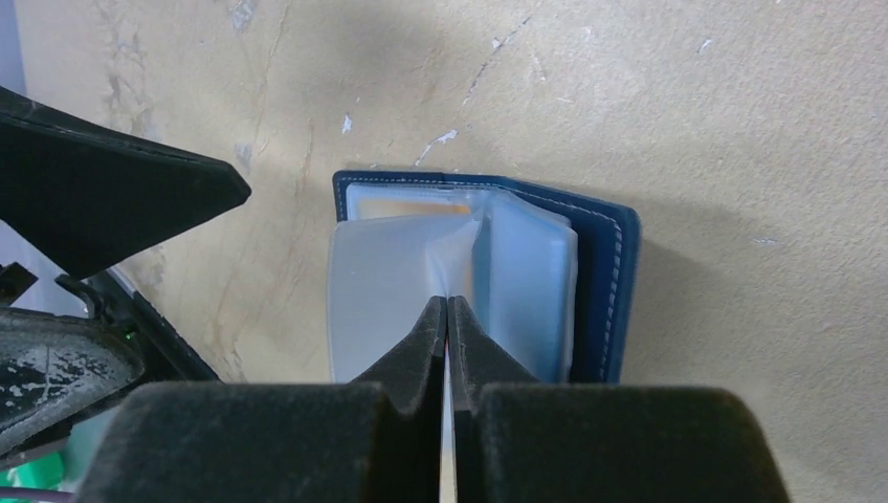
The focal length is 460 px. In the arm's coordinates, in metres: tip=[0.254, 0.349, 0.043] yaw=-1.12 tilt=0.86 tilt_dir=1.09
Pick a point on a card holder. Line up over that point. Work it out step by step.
Card holder: at (602, 252)
Spot straight below the gripper: (482, 289)
Offset right in the image ≈ 0.043 m
Offset up in the image ≈ 0.019 m
Image right, in the arm's axes = (cos(yaw), sin(yaw)) = (cos(-1.12), sin(-1.12)) = (0.436, -0.900)
Image up, in the arm's axes = (-sin(yaw), cos(yaw)) = (0.900, 0.436)
Move = offset right × image right + offset up × image up = 0.043 × (0.436, -0.900) + 0.019 × (0.900, 0.436) = (0.036, -0.030) m
Target = tip + move = (0.254, 0.349) + (0.036, -0.030) = (0.290, 0.319) m
Length of the move = √(0.036² + (-0.030)²) = 0.047 m
Lined up to begin with (within 0.02 m)? 0.047 ≥ 0.02, so no
